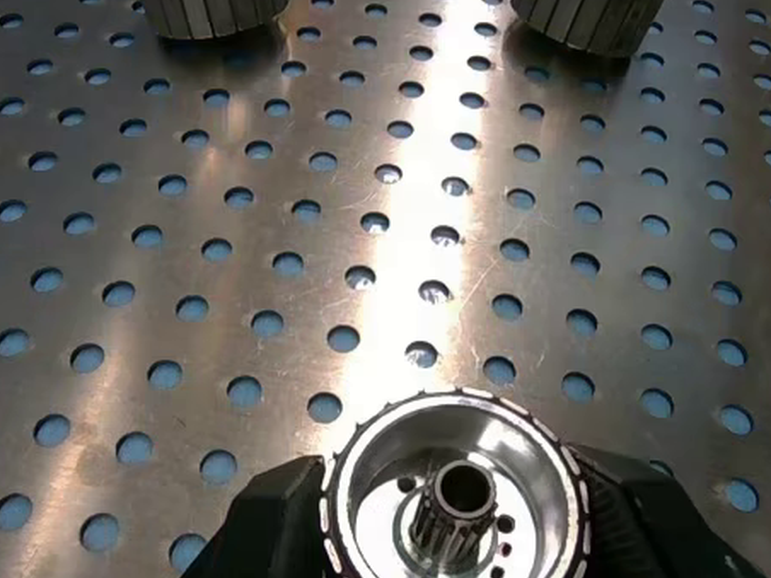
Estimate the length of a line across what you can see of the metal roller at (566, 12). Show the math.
Real span ≈ 3.4 cm
Endpoints: (517, 12), (655, 12)
Apparent span = 655 - 517 = 138 px
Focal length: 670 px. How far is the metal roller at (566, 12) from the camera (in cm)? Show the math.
Distance from the camera = focal length * real span / apparent span = 670 * 3.4 / 138 = 16.5 cm
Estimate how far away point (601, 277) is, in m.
0.136
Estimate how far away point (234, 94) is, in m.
0.161
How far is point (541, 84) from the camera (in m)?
0.169
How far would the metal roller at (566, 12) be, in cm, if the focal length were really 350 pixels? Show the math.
Distance from the camera = focal length * real span / apparent span = 350 * 3.4 / 138 = 8.6 cm
